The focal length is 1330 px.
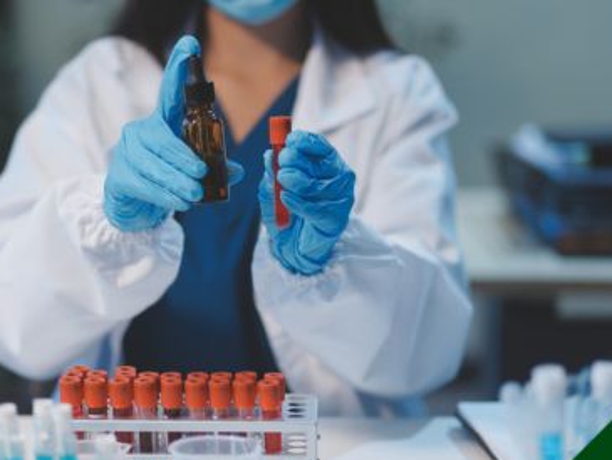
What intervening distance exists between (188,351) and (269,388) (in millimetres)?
550

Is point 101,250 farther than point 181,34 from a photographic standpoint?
No

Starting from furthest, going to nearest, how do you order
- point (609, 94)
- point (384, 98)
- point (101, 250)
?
point (609, 94)
point (384, 98)
point (101, 250)

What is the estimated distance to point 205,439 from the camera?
3.65ft

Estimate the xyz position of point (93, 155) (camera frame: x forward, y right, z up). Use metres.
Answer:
(1.67, -0.27, 0.09)

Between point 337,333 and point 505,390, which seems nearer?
point 505,390

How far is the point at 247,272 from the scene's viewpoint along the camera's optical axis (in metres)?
1.66

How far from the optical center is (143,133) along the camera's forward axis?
4.15 ft

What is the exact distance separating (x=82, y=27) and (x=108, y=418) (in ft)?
7.46

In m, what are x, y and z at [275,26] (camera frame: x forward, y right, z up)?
(1.78, -0.04, 0.27)

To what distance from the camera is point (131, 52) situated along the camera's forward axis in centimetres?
176

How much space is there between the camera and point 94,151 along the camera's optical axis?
1675mm

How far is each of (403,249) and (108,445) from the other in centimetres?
59

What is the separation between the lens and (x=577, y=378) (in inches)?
53.1

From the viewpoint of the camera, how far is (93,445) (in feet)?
3.33

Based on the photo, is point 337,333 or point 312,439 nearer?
point 312,439

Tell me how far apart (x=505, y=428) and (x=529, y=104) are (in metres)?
2.06

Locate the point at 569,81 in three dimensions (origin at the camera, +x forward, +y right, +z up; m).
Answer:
(3.29, 0.65, 0.37)

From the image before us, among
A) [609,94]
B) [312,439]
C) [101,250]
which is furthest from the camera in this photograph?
[609,94]

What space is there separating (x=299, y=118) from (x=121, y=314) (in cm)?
37

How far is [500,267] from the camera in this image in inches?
88.3

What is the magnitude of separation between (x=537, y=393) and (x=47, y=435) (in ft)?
1.35

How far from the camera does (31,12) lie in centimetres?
325
